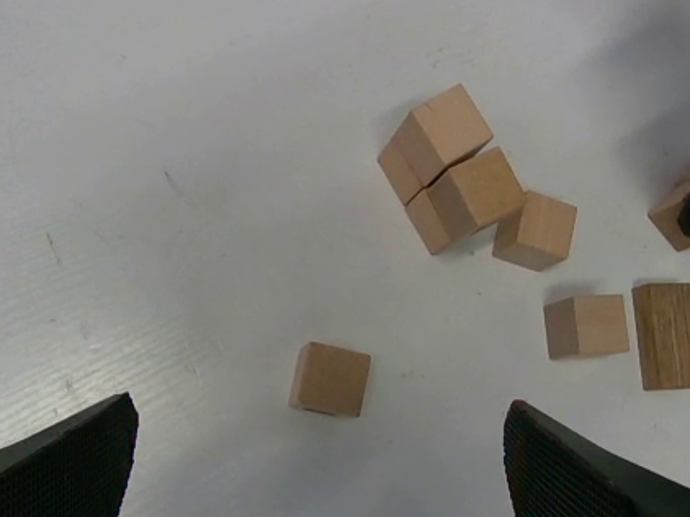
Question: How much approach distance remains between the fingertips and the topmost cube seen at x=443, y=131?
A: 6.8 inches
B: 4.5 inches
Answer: A

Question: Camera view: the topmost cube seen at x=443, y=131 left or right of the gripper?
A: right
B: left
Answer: A

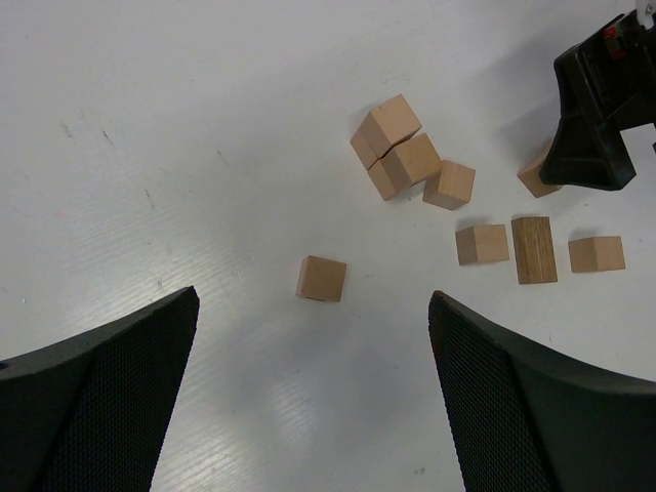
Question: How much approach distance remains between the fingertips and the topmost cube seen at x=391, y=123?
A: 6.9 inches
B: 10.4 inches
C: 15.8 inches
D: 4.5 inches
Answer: A

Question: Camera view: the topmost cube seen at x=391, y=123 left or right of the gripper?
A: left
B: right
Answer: B

